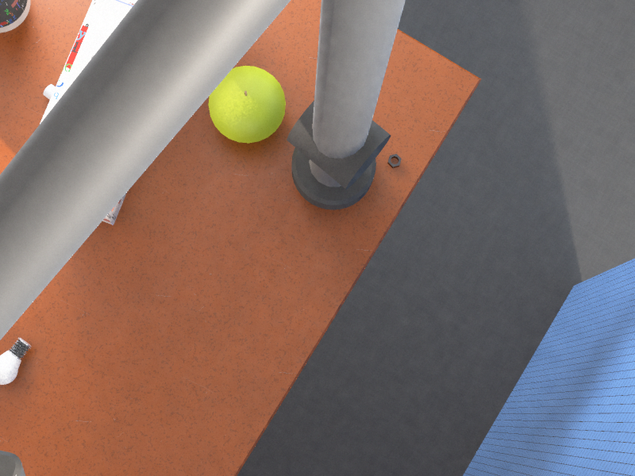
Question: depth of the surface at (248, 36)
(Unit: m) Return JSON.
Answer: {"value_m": 0.491}

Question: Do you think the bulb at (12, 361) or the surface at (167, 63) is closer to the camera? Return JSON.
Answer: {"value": "surface at (167, 63)"}

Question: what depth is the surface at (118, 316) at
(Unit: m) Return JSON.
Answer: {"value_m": 1.184}

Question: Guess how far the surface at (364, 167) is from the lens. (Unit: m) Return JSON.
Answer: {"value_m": 1.079}

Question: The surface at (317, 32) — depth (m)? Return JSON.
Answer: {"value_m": 1.237}

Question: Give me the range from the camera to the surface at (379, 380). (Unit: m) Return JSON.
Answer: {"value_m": 1.840}

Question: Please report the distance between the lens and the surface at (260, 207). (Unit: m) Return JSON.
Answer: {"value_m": 1.206}

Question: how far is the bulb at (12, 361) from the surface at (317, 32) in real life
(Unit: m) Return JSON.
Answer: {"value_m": 0.470}

